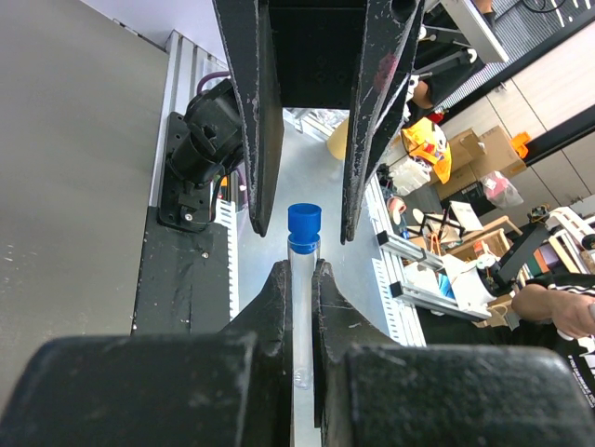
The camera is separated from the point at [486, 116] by 168.4 in.
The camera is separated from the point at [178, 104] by 22.6 in.
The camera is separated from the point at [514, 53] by 165.6 in.
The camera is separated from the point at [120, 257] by 15.4 in.
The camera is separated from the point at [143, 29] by 25.1 in.
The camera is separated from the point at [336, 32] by 6.0 in.
